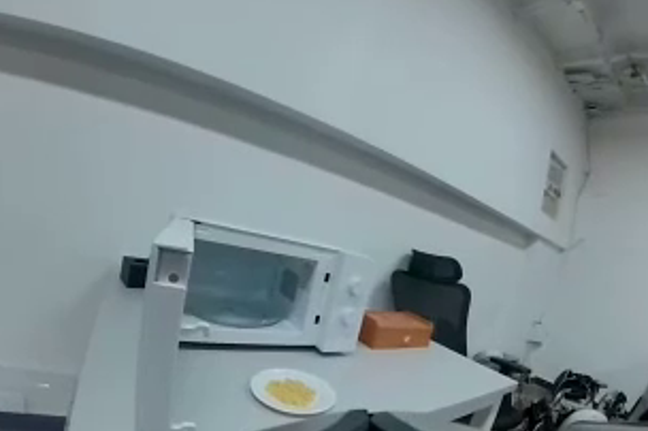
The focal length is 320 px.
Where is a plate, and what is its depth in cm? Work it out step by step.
Position in the image: (295, 393)
Opposite edges: (249, 386), (336, 398)
Apparent size = √((336 - 249)² + (398 - 386)²) = 88 px
True size ≈ 15.4 cm
Depth = focal length · true size / apparent size = 320 · 15.4 / 88 = 56.0 cm
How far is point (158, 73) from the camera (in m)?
0.970
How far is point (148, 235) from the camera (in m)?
1.063
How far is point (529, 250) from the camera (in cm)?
272.0
